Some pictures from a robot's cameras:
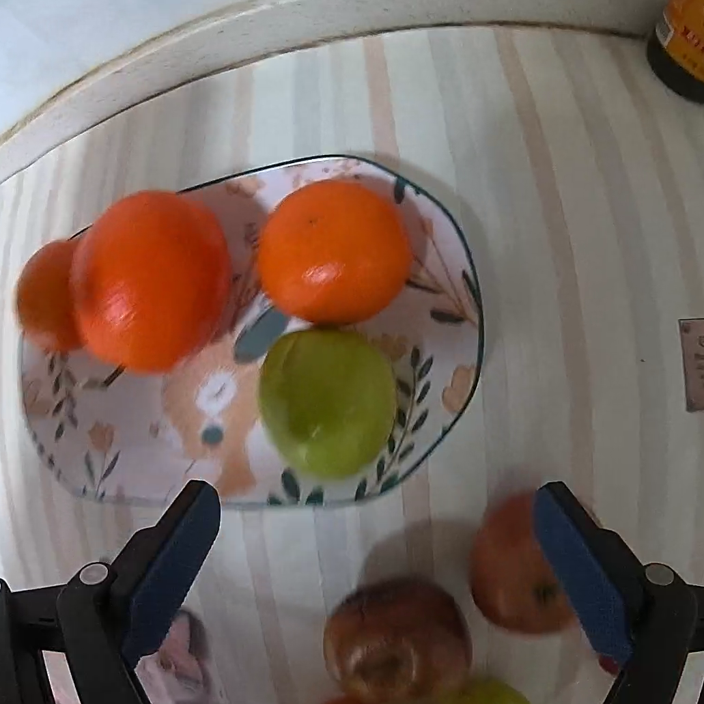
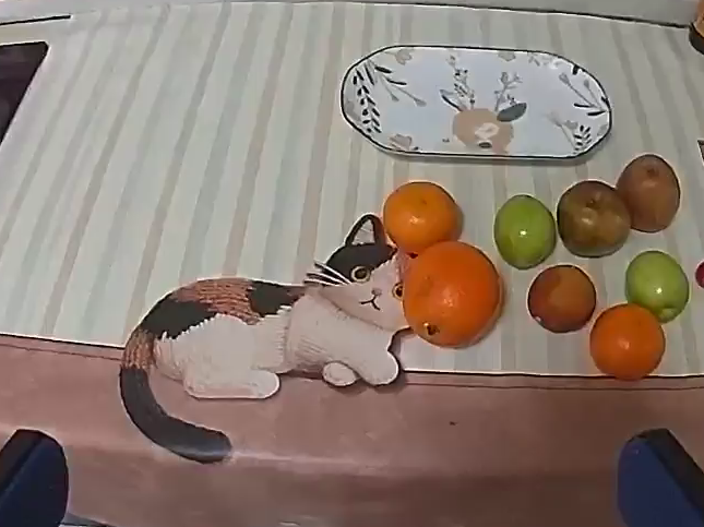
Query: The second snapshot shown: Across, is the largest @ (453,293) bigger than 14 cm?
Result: No
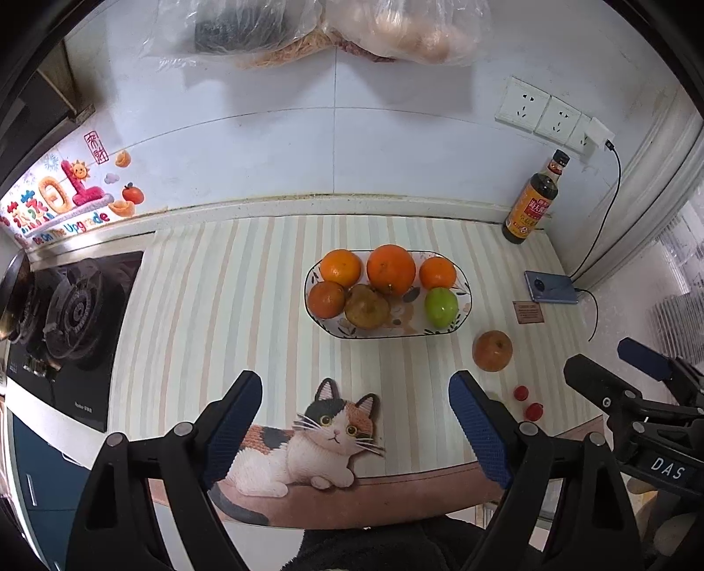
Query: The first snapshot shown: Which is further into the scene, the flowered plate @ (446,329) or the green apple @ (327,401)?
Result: The flowered plate is the more distant one.
